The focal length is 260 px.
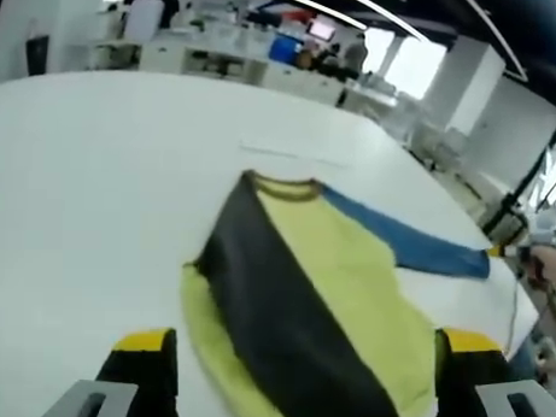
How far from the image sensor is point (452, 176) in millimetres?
4246

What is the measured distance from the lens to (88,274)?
0.22m

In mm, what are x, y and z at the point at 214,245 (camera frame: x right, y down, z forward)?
(-73, 41, 284)

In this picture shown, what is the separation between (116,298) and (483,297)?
0.62 m

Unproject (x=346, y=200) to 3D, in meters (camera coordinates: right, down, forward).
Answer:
(0.132, -0.016, 0.481)

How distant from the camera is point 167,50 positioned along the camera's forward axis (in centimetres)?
176.3

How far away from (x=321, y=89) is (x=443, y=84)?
2748 mm

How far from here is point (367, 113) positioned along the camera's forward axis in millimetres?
2212

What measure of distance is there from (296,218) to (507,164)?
16.554 ft

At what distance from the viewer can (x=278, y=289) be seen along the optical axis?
26.4 cm

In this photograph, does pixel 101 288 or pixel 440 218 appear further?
pixel 440 218

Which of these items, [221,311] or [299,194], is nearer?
[221,311]

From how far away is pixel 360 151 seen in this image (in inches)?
30.04

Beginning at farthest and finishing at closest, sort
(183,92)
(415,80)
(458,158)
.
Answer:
1. (415,80)
2. (458,158)
3. (183,92)

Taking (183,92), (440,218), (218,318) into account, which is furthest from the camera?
(183,92)

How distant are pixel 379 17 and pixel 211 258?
776.6 centimetres

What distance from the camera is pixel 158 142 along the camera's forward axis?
1.505 ft

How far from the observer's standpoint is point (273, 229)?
345 millimetres

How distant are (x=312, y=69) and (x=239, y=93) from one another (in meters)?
1.82

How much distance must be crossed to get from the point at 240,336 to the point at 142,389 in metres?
0.15

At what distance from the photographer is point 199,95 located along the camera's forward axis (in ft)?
2.42

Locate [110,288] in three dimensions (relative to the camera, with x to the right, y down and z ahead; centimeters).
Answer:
(-18.0, 8.0, 21.8)

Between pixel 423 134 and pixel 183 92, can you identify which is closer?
pixel 183 92
